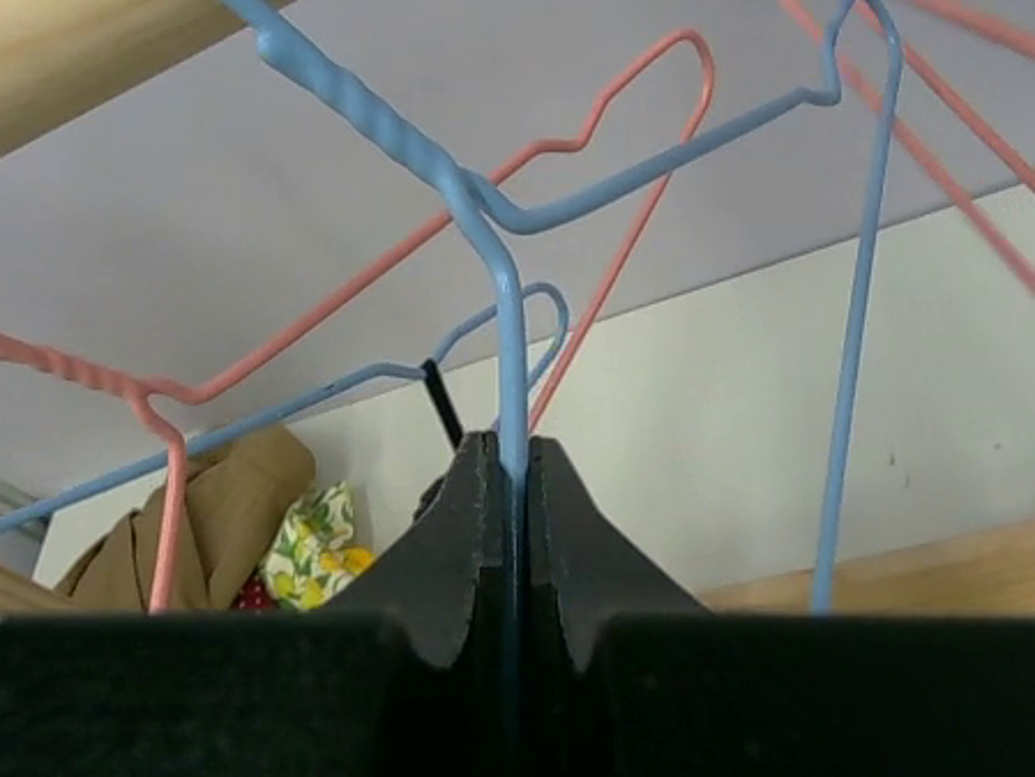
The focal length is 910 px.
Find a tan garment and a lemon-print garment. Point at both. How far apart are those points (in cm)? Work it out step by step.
Tan garment: at (245, 483), depth ≈ 74.3 cm
Lemon-print garment: at (312, 561), depth ≈ 68.7 cm
Gap in the image plane ≈ 8.5 cm
Depth gap = 74.3 - 68.7 = 5.6 cm
Total distance = √(gap in the image plane² + depth gap²) = √(8.5² + 5.6²) = 10.2 cm
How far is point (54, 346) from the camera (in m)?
0.808
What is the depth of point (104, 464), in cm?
96.9
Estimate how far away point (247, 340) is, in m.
0.812
